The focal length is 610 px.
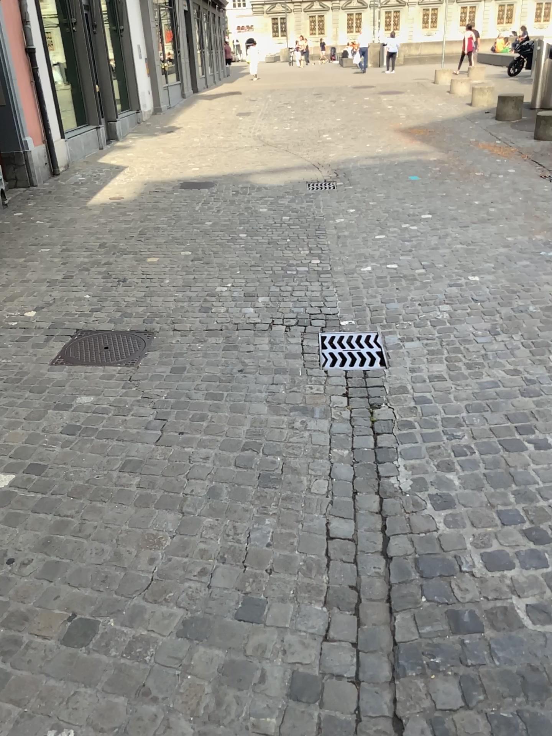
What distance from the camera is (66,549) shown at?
7.06ft

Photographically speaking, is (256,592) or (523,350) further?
(523,350)

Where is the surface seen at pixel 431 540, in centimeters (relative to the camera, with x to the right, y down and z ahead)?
(55, 63, 214)

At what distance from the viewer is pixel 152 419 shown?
116 inches

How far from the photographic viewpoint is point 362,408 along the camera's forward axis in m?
2.98

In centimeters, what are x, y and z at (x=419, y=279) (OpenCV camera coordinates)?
(108, -60, 454)

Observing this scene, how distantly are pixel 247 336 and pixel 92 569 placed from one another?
1987 millimetres

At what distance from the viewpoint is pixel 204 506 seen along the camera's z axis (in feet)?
7.74

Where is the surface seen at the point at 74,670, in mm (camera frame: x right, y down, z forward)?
(-567, 879, 1728)

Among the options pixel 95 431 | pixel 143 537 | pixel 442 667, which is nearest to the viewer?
pixel 442 667

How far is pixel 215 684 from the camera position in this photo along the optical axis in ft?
5.51

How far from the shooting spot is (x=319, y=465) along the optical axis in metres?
2.58

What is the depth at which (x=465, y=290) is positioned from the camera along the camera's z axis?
4.26 meters

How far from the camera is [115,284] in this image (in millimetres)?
4668

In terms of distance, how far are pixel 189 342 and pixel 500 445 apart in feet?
6.34

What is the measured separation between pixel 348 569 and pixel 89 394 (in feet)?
5.69

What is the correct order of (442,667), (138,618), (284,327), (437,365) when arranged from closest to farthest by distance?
(442,667)
(138,618)
(437,365)
(284,327)

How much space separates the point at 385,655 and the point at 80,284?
373 cm

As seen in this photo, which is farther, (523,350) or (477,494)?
(523,350)

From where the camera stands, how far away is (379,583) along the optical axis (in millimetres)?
1986

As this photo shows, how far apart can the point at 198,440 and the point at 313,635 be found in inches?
45.7

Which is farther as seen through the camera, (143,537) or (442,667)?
(143,537)

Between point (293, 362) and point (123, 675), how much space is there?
203 cm
